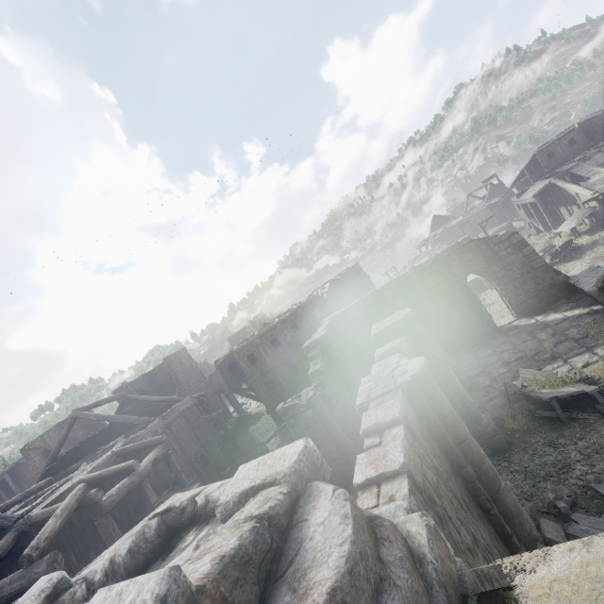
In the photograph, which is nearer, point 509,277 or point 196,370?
point 509,277

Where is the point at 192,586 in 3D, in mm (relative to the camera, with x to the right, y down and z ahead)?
(-372, 963, 1022)

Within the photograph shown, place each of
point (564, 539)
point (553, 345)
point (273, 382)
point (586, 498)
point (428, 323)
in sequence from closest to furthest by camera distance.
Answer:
point (564, 539), point (586, 498), point (553, 345), point (428, 323), point (273, 382)

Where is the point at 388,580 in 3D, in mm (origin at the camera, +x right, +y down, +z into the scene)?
(357, 1154, 1250)

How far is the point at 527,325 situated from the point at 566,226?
2041cm

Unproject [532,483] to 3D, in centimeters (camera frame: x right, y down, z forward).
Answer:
(643, 507, 842)

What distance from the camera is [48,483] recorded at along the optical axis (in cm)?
1709

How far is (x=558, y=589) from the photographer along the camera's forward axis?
1257mm

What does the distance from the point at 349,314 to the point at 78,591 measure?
2024 centimetres

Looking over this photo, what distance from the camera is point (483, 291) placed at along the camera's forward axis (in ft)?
105

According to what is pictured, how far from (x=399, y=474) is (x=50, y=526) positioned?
1081 cm

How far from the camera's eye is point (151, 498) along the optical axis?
12.3 m

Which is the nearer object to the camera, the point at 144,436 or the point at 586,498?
the point at 586,498

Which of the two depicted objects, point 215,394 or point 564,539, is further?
point 215,394

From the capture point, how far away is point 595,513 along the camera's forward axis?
6758mm

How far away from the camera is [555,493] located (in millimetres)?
7793

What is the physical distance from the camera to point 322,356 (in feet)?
53.8

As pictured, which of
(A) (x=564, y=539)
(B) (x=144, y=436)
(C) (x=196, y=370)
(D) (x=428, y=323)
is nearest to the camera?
(A) (x=564, y=539)

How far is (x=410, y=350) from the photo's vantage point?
929 centimetres

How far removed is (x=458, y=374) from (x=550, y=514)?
7797 millimetres

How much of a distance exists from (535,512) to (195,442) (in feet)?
65.1

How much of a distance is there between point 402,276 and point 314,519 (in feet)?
64.0

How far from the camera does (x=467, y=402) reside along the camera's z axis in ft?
34.4
